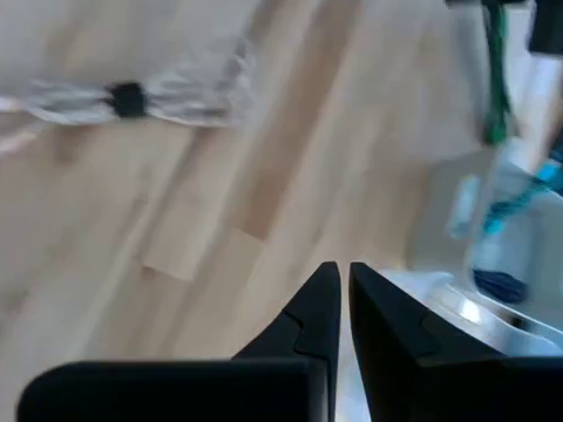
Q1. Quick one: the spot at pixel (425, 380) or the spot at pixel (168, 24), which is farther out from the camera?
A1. spot at pixel (168, 24)

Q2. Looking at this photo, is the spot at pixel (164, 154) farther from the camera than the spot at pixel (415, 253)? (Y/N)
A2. N

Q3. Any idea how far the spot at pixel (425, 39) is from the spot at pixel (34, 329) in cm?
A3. 41

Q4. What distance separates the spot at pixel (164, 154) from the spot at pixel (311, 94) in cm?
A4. 13

